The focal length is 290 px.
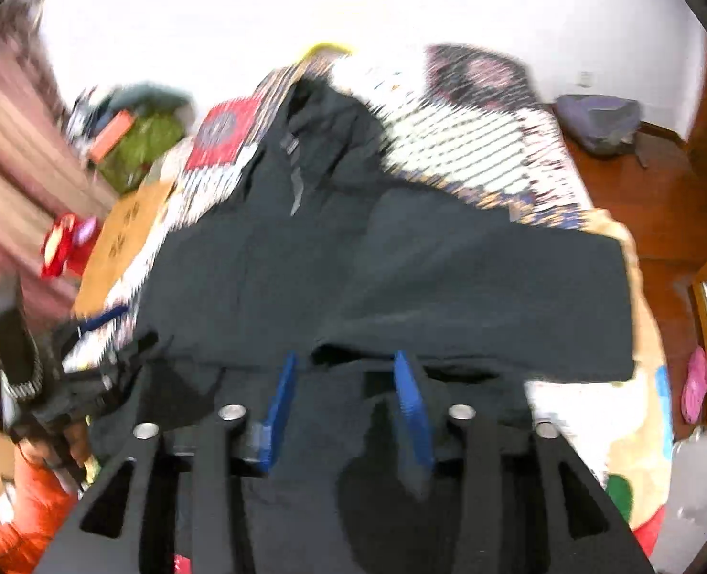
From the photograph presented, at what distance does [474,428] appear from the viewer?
0.228 ft

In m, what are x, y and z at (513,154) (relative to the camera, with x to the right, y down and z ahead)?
(0.249, -0.203, 0.373)

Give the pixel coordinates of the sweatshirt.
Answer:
[401, 272]

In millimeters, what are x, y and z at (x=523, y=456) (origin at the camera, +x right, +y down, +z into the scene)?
(47, 46, 61)

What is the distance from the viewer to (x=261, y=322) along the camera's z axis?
0.30 m

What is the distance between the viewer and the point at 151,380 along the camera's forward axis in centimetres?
28.9

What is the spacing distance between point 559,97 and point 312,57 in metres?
1.16

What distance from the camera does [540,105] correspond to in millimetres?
397

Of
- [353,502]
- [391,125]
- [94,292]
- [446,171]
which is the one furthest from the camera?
[94,292]

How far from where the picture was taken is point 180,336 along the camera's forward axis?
1.022 ft

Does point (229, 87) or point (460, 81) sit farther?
point (229, 87)

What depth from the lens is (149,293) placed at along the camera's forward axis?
366 millimetres

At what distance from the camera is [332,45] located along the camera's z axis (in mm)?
1001

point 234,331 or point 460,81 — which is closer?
point 234,331

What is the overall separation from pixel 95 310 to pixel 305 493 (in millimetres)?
786

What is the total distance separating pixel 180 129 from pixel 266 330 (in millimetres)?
1771

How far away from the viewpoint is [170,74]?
1.08 metres

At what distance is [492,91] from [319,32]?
100.5 cm
